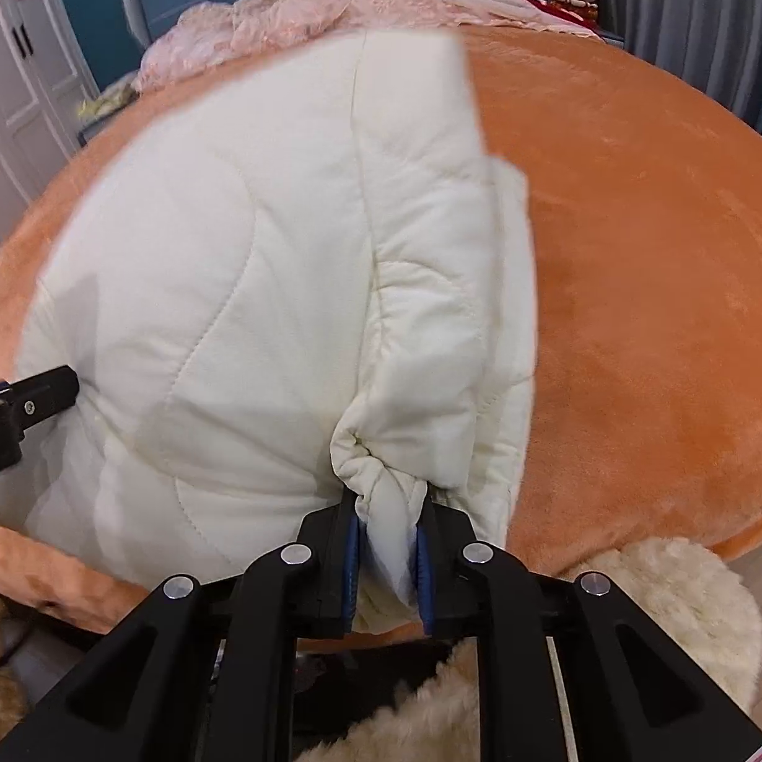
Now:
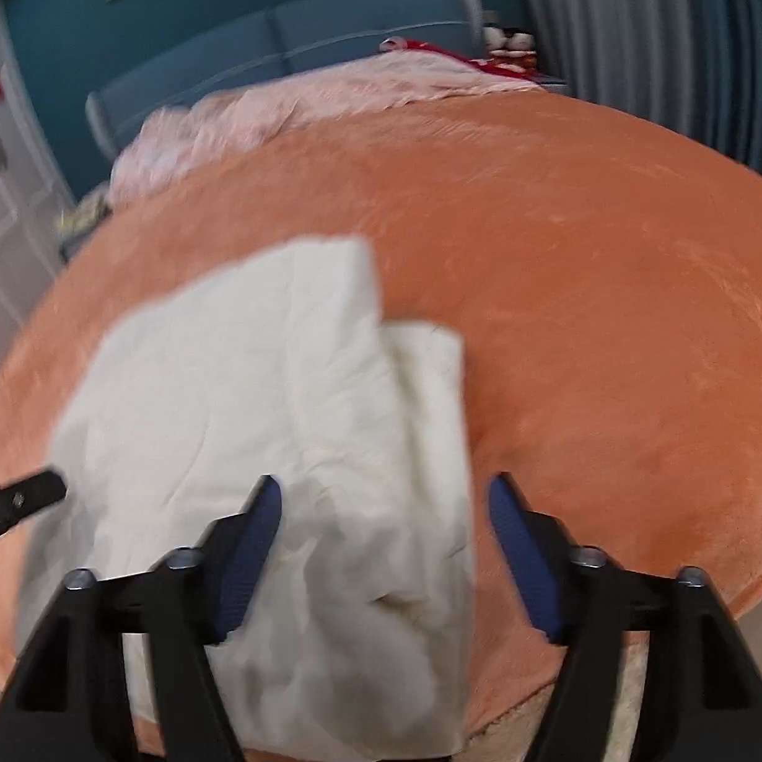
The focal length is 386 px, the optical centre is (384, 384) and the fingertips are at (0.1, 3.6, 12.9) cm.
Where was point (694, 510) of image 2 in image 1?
[723, 412]
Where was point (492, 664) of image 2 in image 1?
[530, 527]
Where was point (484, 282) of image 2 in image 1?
[535, 172]
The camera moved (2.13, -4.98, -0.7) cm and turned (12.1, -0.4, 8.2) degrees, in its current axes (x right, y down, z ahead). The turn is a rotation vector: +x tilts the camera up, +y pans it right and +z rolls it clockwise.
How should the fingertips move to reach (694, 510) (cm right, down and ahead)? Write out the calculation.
Same point in image 1: (723, 412)
Lens distortion: too large to triangulate
Estimated depth ≈ 14.9 cm
Right of the camera ≈ 16.7 cm
Down from the camera ≈ 6.8 cm
From the fingertips = (right, down, depth) - fingertips = (16.7, 6.8, 14.9) - (0.1, 3.6, 12.9) = (16.6, 3.2, 2.0) cm
Is that point where the fingertips would close? no
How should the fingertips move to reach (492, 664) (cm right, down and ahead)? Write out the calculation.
Same point in image 1: (530, 527)
Lens distortion: too large to triangulate
Estimated depth ≈ 13.3 cm
Right of the camera ≈ 4.8 cm
Down from the camera ≈ 12.4 cm
From the fingertips = (right, down, depth) - fingertips = (4.8, 12.4, 13.3) - (0.1, 3.6, 12.9) = (4.7, 8.8, 0.4) cm
Is that point where the fingertips would close? no
